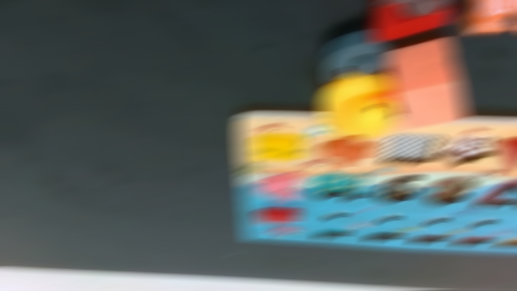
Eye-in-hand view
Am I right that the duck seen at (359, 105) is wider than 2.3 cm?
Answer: Yes
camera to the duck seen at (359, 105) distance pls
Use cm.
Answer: Estimated at 29.7 cm.
